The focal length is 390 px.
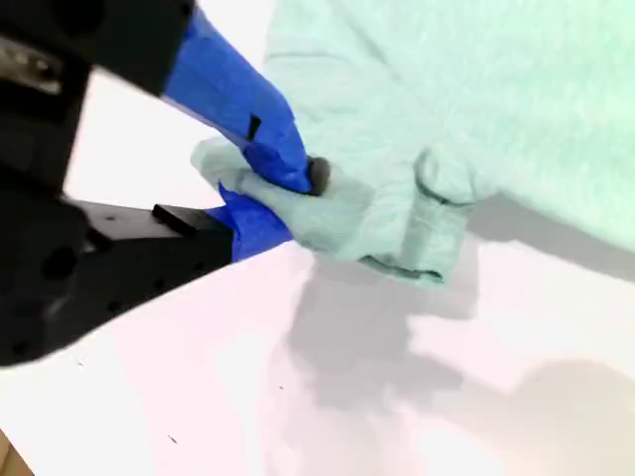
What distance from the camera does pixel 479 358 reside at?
0.108m

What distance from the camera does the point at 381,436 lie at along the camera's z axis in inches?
4.78

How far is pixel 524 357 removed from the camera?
10.3 cm

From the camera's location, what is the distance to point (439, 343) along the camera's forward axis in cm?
11.4

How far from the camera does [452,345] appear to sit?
0.112m

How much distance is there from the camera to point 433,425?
11.4 cm

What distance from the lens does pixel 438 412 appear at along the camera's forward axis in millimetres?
113

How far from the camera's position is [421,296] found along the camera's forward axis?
118mm

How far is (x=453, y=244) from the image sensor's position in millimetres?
109
